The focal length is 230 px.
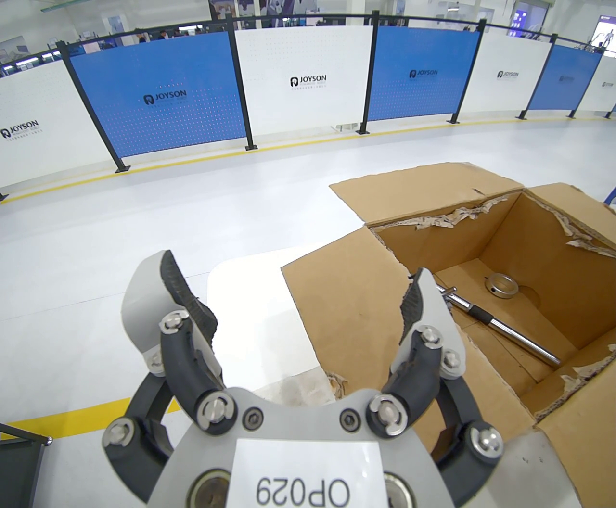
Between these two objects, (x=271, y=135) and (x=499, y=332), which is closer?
(x=499, y=332)

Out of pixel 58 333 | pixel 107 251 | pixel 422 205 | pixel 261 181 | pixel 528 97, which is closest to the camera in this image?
pixel 422 205

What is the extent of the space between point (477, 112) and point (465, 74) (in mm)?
739

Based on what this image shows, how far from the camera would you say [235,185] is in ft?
6.739

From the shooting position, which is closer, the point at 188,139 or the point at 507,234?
the point at 507,234

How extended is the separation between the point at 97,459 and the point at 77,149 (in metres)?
2.811

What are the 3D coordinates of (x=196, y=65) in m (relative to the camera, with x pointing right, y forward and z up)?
(-0.946, 2.038, 1.796)

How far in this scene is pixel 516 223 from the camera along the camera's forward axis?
379mm

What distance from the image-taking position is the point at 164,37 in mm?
1865

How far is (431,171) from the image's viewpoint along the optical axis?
0.393 metres

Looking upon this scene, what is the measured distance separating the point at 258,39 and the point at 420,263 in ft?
8.836

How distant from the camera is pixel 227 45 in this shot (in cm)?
200.9

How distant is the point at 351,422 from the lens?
73 millimetres

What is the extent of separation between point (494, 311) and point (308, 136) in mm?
2894

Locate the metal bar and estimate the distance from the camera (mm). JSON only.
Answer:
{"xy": [505, 329], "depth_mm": 337}

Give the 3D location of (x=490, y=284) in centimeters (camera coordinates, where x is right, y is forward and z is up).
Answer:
(34.9, 40.3, -4.6)

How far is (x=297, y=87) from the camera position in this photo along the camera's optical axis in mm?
2381

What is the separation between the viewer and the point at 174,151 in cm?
250.9
